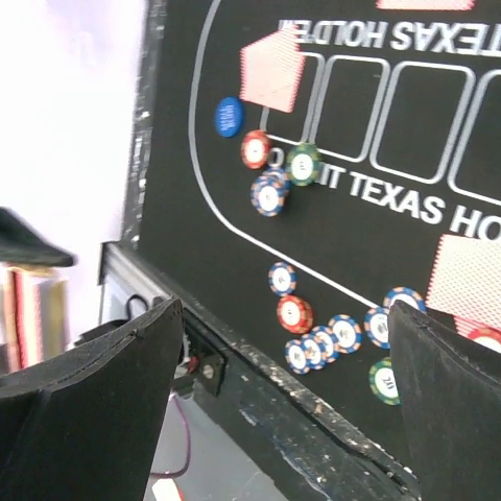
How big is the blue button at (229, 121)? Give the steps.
Real size ≈ 5.0 cm
Opposite edges: (229, 97), (229, 137)
Size in the image = 137 - 97 = 40 px
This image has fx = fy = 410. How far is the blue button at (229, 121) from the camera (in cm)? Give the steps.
Depth = focal length · real size / size in the image = 410 · 5.0 / 40 = 51.2 cm
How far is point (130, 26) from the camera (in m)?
0.68
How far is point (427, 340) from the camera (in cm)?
10.5
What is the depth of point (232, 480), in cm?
58.9
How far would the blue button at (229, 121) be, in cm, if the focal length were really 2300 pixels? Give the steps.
Depth = focal length · real size / size in the image = 2300 · 5.0 / 40 = 287.5 cm
